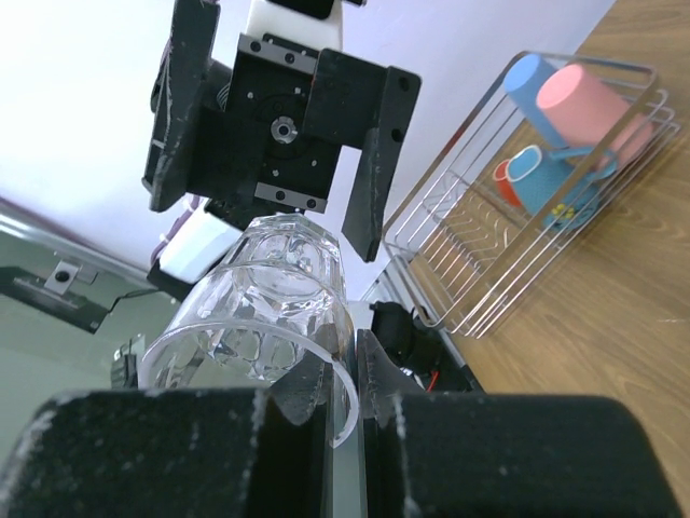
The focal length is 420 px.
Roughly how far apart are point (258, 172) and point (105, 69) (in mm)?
614

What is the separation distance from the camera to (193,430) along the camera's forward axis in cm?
3.2

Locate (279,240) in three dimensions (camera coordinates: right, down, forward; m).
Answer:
(-0.026, -0.008, 0.156)

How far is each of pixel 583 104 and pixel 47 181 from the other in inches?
34.19

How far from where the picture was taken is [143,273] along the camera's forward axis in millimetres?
871

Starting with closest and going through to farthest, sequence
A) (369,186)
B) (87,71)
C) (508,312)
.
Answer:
(369,186) → (508,312) → (87,71)

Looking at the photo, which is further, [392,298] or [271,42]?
[392,298]

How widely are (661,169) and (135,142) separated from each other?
2.667 ft

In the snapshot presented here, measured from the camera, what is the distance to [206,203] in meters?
0.400

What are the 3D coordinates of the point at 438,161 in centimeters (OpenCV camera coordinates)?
(16.4, -18.6, 78.0)

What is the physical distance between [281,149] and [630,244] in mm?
458

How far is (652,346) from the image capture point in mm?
437

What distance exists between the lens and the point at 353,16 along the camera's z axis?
720 mm

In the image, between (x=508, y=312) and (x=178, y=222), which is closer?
(x=178, y=222)

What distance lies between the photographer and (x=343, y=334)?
5.18 inches

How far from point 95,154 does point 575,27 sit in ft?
3.002

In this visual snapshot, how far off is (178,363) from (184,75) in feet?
0.505

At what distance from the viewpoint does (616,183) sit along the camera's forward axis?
54.0cm

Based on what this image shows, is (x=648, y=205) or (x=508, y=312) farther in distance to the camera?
(x=508, y=312)

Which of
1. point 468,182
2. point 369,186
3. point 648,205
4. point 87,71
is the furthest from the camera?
point 468,182

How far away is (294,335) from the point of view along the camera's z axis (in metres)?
0.115

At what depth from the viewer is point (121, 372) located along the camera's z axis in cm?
87.5

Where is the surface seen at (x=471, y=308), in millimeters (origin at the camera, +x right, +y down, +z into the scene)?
(199, 75, 688)
